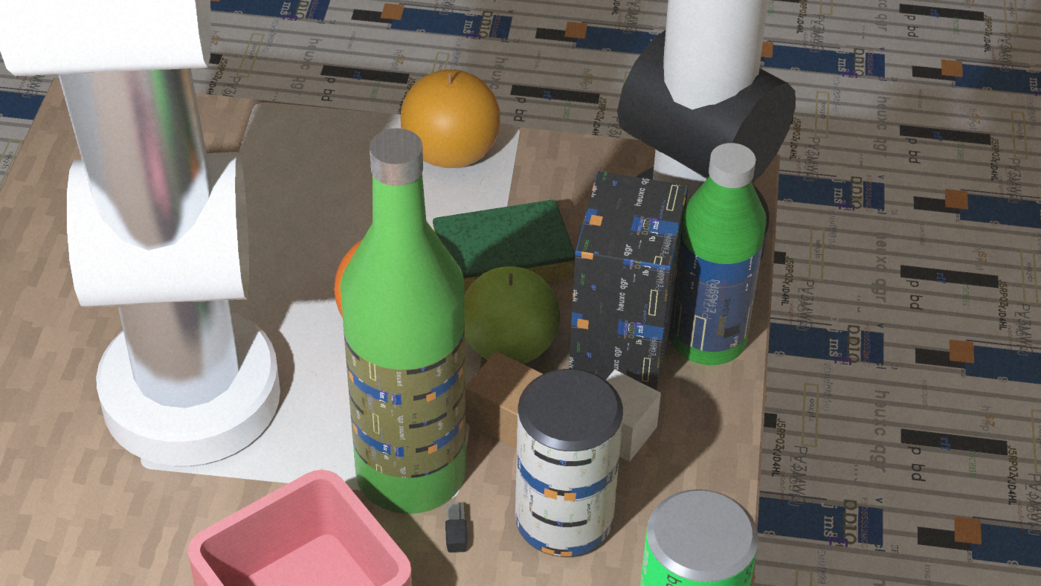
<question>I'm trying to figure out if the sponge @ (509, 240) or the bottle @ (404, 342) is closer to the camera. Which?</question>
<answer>bottle</answer>
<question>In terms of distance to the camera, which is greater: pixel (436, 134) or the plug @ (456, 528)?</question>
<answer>pixel (436, 134)</answer>
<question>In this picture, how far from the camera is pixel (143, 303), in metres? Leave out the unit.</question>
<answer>1.16</answer>
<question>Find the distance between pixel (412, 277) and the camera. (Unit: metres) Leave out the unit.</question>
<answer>1.08</answer>
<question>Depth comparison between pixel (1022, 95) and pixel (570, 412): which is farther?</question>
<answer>pixel (1022, 95)</answer>
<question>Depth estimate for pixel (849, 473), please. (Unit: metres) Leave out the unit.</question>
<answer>2.19</answer>
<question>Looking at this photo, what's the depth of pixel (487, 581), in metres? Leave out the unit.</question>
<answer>1.20</answer>
